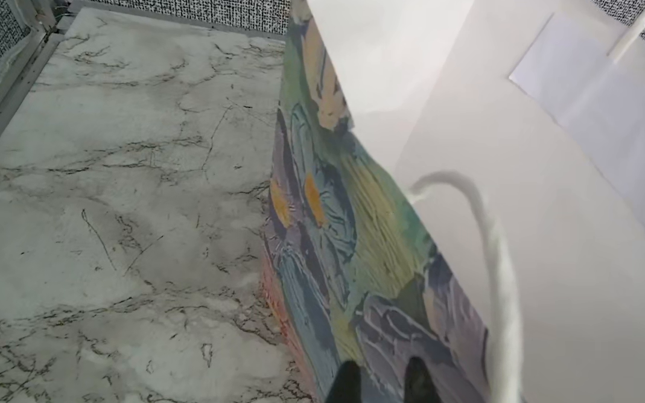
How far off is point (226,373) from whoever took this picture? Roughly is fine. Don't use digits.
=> Twelve inches.
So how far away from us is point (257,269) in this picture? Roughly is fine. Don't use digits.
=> Fourteen inches.
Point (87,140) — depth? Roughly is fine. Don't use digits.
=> Fifteen inches.
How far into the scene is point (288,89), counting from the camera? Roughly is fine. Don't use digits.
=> Six inches.
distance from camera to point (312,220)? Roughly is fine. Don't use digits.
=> Six inches.
